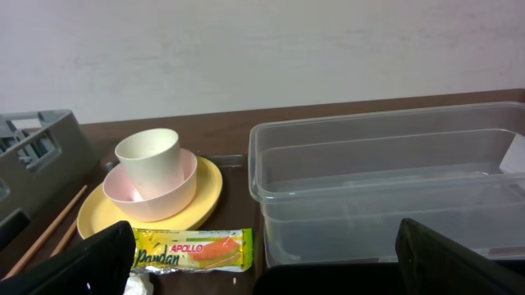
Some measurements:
<question>To narrow the gripper's gap from the pink bowl near 184,192, is a move to the left or to the right needed?</question>
<answer>left</answer>
<question>gripper too close to the cup near 149,160. which way should it move sideways, left or right?</question>
<answer>right</answer>
